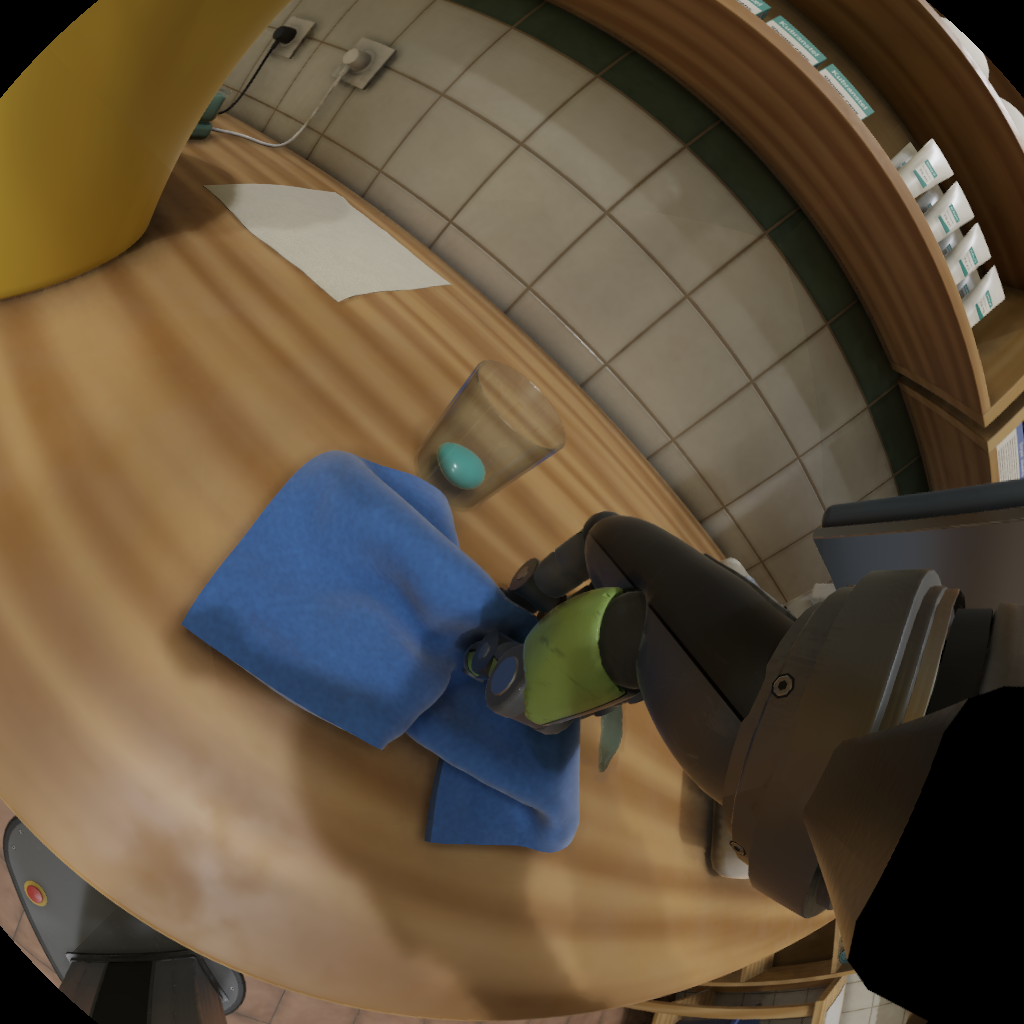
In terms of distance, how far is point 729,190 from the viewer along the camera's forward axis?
32.9 cm

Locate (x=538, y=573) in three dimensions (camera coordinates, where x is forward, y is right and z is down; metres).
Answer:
(0.153, 0.010, 0.024)

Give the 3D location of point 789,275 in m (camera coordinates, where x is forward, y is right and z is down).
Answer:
(0.366, 0.364, -0.311)

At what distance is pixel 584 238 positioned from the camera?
1.385 feet

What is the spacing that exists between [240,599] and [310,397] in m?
0.127

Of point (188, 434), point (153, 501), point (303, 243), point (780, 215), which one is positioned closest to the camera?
point (153, 501)

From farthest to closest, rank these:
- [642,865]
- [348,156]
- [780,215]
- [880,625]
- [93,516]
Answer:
[348,156] > [780,215] > [642,865] > [93,516] > [880,625]

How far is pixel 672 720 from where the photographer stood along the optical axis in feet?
0.202

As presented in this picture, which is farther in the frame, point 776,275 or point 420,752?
point 776,275

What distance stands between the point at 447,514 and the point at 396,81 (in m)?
0.651

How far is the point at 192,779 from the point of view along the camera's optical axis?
3.02 inches

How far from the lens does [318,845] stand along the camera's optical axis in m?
0.091

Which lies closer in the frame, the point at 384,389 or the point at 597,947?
the point at 597,947

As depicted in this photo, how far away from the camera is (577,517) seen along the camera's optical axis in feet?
1.080

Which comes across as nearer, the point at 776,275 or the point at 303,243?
the point at 303,243

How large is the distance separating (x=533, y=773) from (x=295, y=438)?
0.187 metres

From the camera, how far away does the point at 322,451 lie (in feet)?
0.613

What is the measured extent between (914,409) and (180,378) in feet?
2.650

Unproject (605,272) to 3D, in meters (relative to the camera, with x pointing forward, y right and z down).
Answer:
(0.442, 0.122, -0.312)

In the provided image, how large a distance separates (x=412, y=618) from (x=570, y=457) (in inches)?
10.60

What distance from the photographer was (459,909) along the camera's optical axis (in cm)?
10.2

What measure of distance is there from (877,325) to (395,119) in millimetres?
741

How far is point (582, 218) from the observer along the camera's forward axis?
407mm
